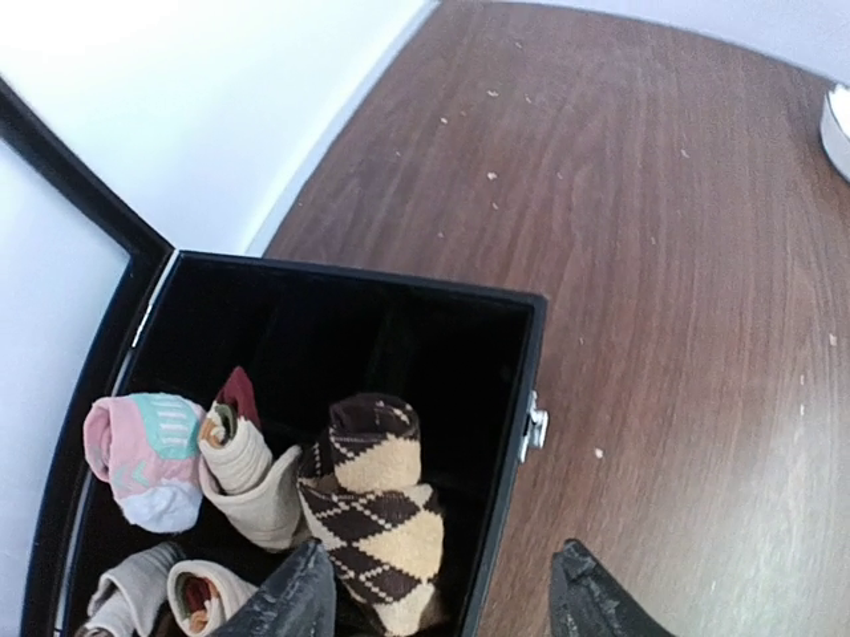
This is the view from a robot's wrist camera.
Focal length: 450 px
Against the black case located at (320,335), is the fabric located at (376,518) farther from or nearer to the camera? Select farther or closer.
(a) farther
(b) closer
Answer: b
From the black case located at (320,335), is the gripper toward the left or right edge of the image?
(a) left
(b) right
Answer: b
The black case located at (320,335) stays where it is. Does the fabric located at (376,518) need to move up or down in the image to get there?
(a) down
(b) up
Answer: b
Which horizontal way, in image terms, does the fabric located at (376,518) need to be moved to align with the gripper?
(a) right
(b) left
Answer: a
